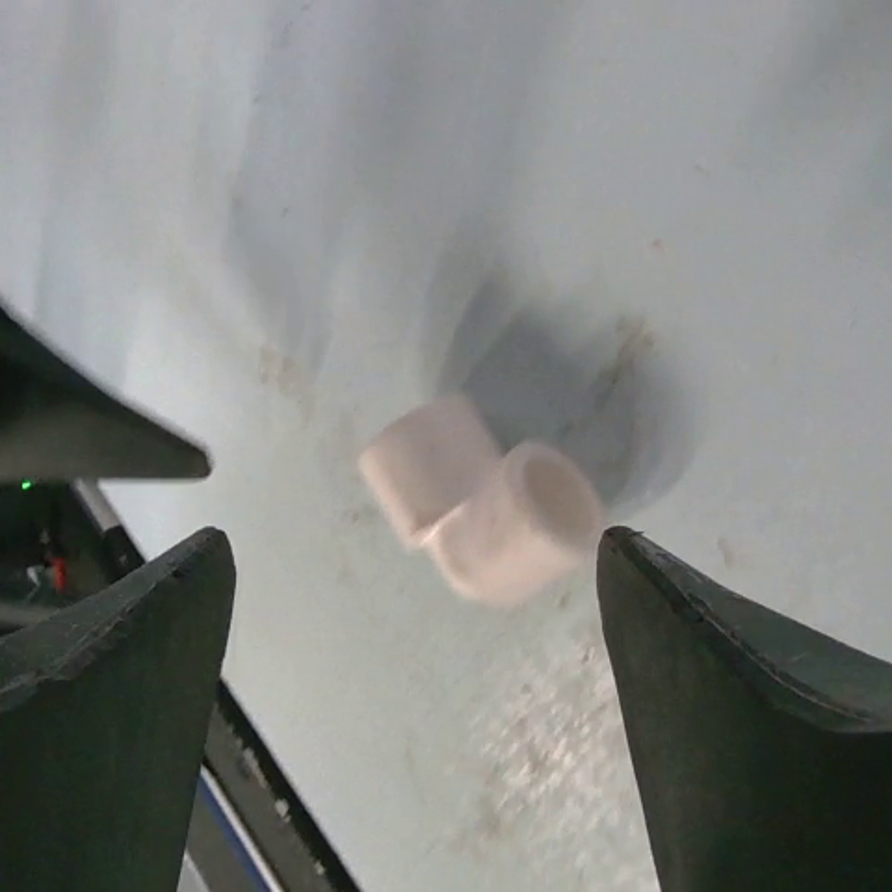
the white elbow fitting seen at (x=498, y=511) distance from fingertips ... 5.2 centimeters
